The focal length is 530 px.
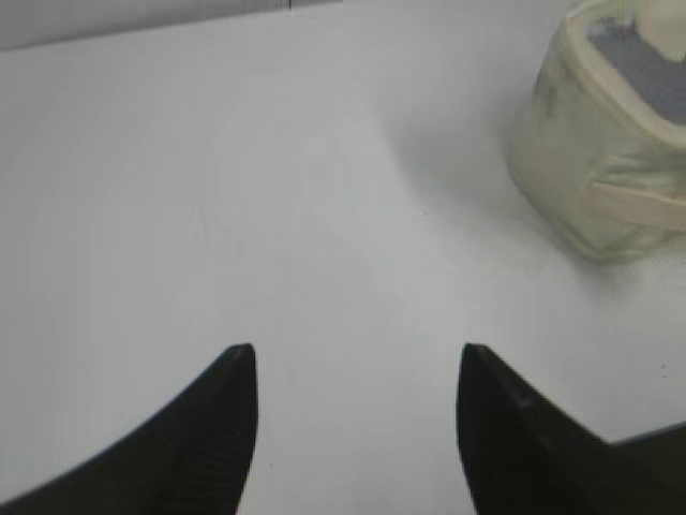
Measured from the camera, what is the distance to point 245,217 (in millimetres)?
471

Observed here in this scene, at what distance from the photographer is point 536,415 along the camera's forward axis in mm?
87

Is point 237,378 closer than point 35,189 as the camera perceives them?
Yes

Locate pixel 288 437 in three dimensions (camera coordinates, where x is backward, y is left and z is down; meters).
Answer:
(-0.353, 0.036, 0.131)

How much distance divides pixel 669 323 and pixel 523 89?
283 millimetres

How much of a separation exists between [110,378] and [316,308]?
0.513 feet

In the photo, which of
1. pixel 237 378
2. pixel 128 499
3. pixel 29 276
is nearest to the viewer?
pixel 128 499

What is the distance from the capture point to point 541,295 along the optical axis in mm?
414

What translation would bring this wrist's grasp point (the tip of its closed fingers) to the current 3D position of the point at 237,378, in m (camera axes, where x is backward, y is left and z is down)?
(0.018, 0.023, -0.009)

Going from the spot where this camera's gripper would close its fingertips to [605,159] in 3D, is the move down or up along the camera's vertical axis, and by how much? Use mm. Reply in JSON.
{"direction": "up", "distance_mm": 89}

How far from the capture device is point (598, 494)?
0.215 ft

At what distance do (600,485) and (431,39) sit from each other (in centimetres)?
62.1

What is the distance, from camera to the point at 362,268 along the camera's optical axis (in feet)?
1.424

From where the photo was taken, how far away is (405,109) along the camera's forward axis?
552 millimetres

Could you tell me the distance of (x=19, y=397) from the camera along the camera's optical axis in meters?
0.377

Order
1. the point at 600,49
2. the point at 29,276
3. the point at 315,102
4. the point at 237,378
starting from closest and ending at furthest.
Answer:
the point at 237,378
the point at 600,49
the point at 29,276
the point at 315,102

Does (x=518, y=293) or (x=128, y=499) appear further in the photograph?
(x=518, y=293)

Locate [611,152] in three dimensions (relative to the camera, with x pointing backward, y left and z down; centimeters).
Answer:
(-34.4, -17.4, -5.6)

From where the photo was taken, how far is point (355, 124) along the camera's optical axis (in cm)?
54.0

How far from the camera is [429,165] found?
503 millimetres

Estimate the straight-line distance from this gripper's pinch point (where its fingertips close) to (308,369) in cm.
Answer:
26.9

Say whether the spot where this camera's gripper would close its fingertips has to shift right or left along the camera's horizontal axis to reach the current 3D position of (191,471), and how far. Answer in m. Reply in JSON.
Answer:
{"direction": "left", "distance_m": 0.025}

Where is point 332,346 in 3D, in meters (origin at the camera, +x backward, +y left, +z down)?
(-0.392, 0.008, 0.079)

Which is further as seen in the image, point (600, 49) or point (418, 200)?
point (418, 200)

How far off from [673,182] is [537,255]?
0.384 ft

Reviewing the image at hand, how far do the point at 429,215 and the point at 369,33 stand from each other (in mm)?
286

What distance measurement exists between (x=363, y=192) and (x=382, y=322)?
0.136 metres
